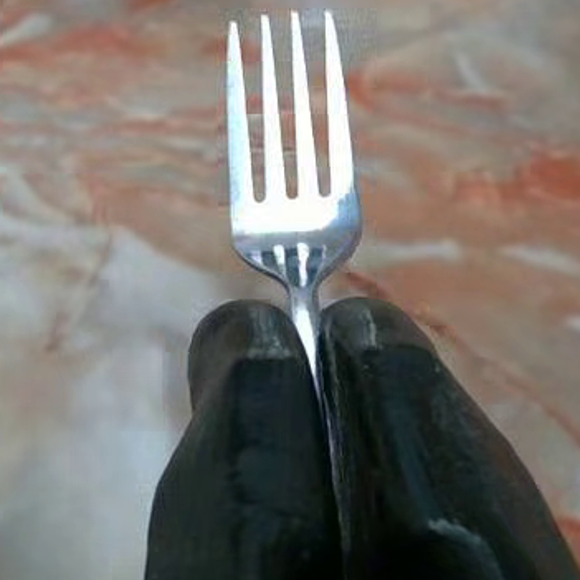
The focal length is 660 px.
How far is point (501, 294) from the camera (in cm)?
18.2
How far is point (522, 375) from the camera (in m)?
0.16
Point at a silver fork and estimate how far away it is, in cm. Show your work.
Position in the image: (296, 237)
Endpoints: (230, 201), (355, 194)
Apparent span = sqrt((355 - 230)^2 + (201 - 194)^2) = 125 px
Actual span: about 2.5 cm
Distance from the camera = focal length * actual span / apparent span = 660 * 2.5 / 125 = 13.2 cm
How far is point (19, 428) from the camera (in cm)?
14.6
